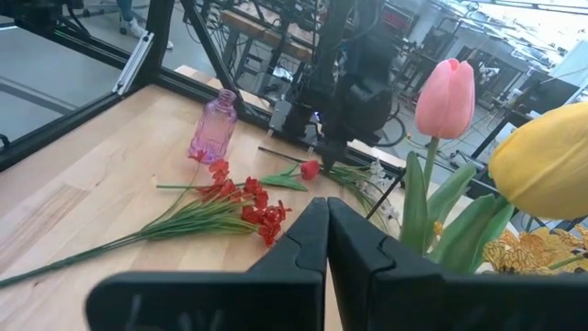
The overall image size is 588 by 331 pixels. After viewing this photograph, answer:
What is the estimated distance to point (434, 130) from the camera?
0.175 meters

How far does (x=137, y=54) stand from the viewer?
0.604m

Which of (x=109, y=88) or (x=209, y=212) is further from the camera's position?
(x=109, y=88)

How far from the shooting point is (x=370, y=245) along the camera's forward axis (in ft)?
0.228

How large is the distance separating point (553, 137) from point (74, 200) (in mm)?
443

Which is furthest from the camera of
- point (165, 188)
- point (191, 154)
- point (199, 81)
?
point (199, 81)

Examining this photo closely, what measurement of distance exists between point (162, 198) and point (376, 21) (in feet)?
1.529

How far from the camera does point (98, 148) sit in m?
0.447

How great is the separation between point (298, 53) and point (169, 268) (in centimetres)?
166.3

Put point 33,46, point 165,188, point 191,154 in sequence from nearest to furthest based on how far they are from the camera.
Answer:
1. point 165,188
2. point 191,154
3. point 33,46

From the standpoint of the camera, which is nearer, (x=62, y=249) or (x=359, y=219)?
(x=359, y=219)

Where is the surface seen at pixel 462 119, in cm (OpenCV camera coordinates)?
(9.7, -2.5, 16.8)

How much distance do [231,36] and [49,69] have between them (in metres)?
1.257

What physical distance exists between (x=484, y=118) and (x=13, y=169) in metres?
4.644

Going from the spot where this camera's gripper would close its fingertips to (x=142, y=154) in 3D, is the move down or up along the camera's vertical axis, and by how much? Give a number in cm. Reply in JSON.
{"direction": "up", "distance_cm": 3.2}

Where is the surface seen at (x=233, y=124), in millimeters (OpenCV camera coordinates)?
(-103, -67, 517)

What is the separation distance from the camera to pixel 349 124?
0.556 metres

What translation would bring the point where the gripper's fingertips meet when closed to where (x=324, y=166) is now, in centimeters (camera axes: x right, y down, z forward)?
(5.8, -1.1, 53.0)

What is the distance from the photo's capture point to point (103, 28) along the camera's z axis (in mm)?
2785

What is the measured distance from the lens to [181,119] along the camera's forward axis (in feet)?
1.990

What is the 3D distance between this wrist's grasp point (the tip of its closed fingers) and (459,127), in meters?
0.112

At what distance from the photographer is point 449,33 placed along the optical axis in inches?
167.33

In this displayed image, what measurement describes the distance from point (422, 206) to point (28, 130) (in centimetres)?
50.2

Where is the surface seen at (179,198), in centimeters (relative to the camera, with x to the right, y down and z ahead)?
(-16.5, 5.1, 43.3)

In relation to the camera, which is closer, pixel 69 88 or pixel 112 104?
pixel 112 104

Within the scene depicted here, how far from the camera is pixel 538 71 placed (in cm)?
380.1

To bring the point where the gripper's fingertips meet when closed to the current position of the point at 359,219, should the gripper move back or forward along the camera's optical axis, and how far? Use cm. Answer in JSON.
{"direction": "back", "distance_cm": 2.4}
